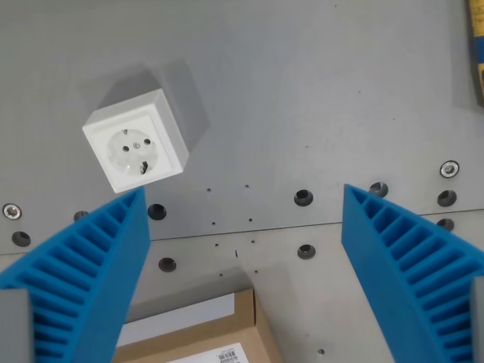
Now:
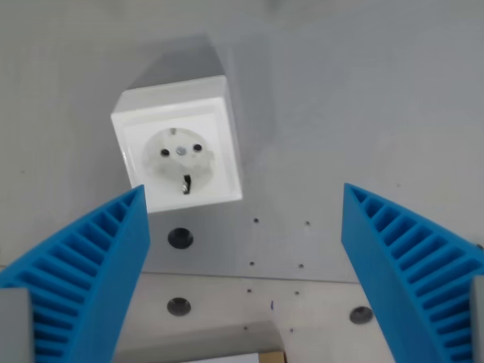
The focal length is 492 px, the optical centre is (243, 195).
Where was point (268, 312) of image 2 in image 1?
[234, 260]
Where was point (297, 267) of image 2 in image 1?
[248, 221]
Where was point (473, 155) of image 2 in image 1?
[355, 115]
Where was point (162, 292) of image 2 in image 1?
[152, 255]
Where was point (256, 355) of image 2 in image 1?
[233, 294]
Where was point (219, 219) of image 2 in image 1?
[181, 193]
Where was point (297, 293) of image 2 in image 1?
[253, 241]
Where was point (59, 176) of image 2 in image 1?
[62, 179]
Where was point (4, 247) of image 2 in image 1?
[33, 238]
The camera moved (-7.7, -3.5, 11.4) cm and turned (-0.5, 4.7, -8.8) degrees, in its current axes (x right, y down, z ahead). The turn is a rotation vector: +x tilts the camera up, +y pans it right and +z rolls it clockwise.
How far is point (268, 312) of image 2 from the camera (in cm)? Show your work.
Match in image 1: (234, 260)
Lens distortion: small
Corrected for the turn = (234, 260) rotated by (0.5, -4.7, 8.8) degrees = (184, 251)
Shift in x = 184 − 268 = -84 px
Pixels from centre = 184 − 243 = -59 px
Depth = (focal length × move right − pixels from centre × move ahead) / shift = (492 × (-7.7) − (-59) × 11.4) / (-84) = (-3788.4 − (-672.6)) / (-84) = -3115.8 / (-84) = 37.1 cm
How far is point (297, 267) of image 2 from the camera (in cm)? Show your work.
Match in image 1: (248, 221)
Lens distortion: small
Corrected for the turn = (248, 221) rotated by (0.5, -4.7, 8.8) degrees = (204, 214)
Shift in x = 204 − 297 = -93 px
Pixels from centre = 204 − 243 = -39 px
Depth = (focal length × move right − pixels from centre × move ahead) / shift = (492 × (-7.7) − (-39) × 11.4) / (-93) = (-3788.4 − (-444.6)) / (-93) = -3343.8 / (-93) = 36.0 cm
